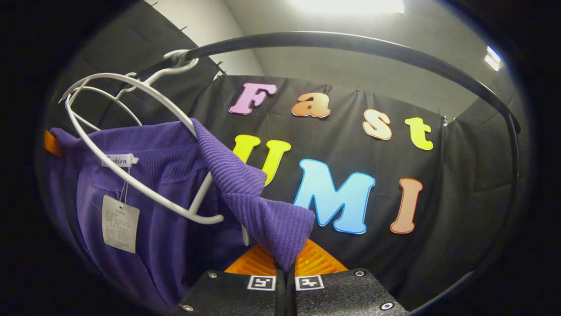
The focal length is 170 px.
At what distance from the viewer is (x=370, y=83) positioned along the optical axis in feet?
6.27

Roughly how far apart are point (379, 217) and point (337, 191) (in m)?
0.24

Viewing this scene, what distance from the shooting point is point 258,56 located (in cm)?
205.3

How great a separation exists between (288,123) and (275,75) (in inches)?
81.26

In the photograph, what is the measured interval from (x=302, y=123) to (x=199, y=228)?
0.82 m

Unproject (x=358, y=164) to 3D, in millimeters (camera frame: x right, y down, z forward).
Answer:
(366, 34, 709)

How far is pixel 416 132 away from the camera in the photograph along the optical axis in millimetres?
718

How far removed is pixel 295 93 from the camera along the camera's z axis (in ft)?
3.31

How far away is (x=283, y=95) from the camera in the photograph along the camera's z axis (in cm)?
101.7

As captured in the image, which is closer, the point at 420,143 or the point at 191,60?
the point at 191,60

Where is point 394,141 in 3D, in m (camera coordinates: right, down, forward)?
(0.615, -0.099, 0.728)

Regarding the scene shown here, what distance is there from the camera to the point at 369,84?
6.346 feet

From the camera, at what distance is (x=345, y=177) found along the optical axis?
2.257 feet

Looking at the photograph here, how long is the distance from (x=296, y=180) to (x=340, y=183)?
0.20m

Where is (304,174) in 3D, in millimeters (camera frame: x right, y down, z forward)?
(103, 79, 702)

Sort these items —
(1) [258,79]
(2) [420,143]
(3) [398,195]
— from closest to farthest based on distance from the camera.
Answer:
(3) [398,195] → (2) [420,143] → (1) [258,79]

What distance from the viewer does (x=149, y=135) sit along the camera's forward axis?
0.504 ft

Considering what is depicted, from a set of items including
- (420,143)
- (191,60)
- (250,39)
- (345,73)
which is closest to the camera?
(250,39)

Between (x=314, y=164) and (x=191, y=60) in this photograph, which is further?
(x=314, y=164)

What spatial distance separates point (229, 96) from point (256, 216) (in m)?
1.17

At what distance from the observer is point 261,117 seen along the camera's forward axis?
960 millimetres

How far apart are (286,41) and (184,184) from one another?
19.5cm

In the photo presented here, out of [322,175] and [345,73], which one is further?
[345,73]
